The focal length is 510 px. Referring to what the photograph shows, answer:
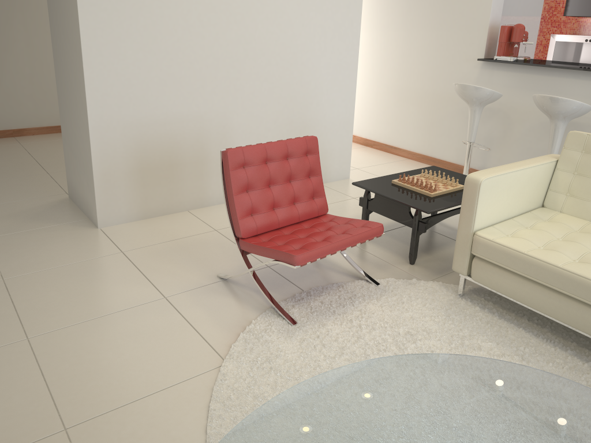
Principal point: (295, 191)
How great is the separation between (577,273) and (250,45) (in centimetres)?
284

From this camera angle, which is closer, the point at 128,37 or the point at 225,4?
the point at 128,37

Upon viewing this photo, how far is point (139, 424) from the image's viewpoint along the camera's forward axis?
6.46 ft

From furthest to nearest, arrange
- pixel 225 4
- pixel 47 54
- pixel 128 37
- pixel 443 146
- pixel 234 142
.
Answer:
pixel 47 54, pixel 443 146, pixel 234 142, pixel 225 4, pixel 128 37

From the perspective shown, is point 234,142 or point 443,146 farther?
point 443,146

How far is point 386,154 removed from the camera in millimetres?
6165

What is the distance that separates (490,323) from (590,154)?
1.20 m

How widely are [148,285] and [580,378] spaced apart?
227 centimetres

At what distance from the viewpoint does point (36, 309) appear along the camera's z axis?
106 inches

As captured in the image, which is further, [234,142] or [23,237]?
[234,142]

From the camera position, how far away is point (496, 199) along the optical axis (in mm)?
2854

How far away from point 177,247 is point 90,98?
3.82 ft

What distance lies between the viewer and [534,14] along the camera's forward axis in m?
5.67

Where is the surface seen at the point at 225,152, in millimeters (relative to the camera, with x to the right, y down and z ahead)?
(-382, -213, 2806)

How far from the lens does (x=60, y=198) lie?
4324 millimetres

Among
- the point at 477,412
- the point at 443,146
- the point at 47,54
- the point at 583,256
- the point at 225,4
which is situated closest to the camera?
the point at 477,412

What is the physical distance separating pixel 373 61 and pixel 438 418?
5.27m

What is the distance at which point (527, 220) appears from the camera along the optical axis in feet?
9.80

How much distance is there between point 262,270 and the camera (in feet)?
10.5

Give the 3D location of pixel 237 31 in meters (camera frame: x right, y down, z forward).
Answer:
(-0.45, -1.24, 3.97)

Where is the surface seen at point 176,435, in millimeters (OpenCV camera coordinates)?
(-449, 921, 1924)

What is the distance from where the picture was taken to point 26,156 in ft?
18.1

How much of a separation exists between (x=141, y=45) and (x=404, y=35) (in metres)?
3.30
